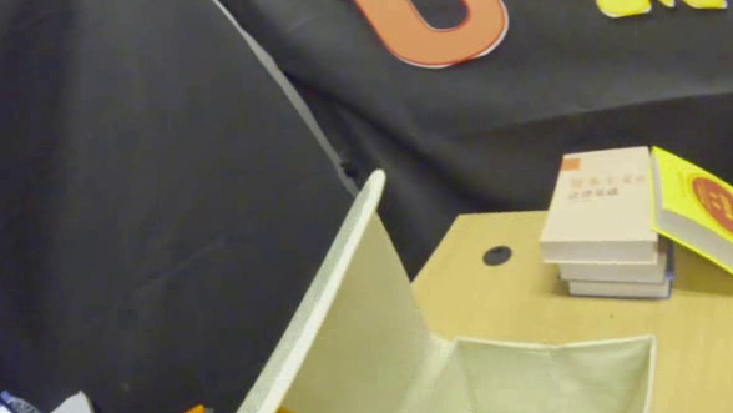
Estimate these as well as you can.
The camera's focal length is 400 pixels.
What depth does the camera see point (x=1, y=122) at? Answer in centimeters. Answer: Somewhere near 58.0 cm.
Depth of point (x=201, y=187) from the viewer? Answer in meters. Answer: The depth is 0.836 m.
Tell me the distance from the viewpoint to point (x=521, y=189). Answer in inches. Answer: The camera is 32.7 in from point (x=521, y=189).
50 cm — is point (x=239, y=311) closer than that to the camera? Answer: no
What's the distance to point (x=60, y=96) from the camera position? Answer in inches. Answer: Close to 25.5 in.
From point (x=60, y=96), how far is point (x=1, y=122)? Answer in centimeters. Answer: 15.4 cm
